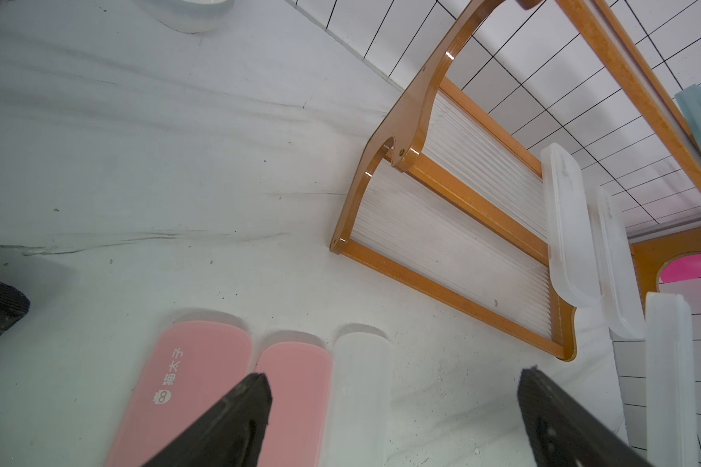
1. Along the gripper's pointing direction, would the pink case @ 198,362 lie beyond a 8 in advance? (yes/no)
No.
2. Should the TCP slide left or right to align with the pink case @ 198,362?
Should be left.
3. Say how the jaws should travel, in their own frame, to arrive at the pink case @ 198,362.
You'd move 6.6 in to the left, 4.7 in down and 4.0 in forward.
